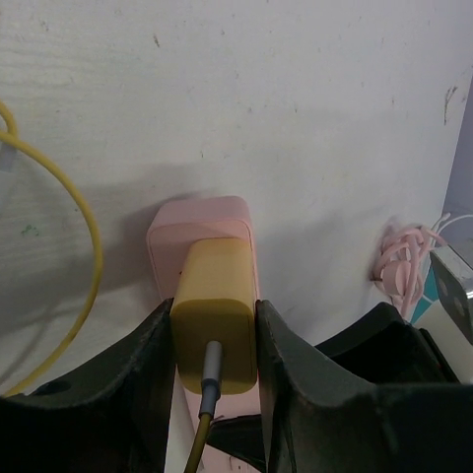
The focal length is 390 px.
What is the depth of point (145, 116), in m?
0.160
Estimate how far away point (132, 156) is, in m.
0.160
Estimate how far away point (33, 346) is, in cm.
14.9
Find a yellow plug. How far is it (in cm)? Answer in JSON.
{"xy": [215, 300], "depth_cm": 11.9}
